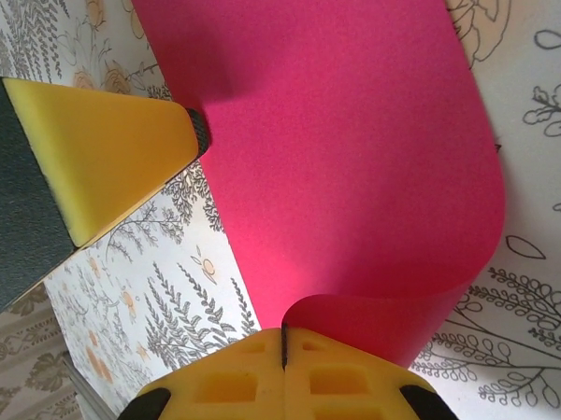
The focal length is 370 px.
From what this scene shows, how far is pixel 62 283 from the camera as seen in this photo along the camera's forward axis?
15.96 inches

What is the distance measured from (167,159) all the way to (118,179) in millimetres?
14

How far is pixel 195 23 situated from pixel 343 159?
0.068 meters

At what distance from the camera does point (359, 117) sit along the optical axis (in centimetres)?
8.4

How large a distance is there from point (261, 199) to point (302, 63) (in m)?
0.045

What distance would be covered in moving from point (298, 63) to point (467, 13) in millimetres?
40

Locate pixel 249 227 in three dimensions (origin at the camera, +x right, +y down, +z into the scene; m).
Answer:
(-0.011, 0.006, 0.128)

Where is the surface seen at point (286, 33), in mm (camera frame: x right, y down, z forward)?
(2, -45, 92)

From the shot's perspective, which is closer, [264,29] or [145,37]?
[264,29]

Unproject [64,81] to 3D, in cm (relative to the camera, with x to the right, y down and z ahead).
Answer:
(-12.8, -7.6, 21.3)

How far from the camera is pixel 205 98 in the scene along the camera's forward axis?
4.84 inches

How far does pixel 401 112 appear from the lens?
77 mm

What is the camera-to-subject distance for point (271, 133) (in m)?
0.106

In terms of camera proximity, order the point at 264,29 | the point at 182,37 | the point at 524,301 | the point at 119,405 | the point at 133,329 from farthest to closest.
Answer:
the point at 119,405 > the point at 133,329 > the point at 182,37 > the point at 264,29 > the point at 524,301

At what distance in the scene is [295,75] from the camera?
0.307ft

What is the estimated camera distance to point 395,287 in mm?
90

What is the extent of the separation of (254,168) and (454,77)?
0.210 ft

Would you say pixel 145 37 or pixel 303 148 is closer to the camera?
pixel 303 148

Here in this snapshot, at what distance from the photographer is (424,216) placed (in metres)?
0.080

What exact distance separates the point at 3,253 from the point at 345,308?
0.074 m

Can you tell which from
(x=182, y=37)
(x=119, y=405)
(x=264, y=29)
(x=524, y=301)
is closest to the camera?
(x=524, y=301)

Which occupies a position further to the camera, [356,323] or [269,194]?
[269,194]

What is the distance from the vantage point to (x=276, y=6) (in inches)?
3.60
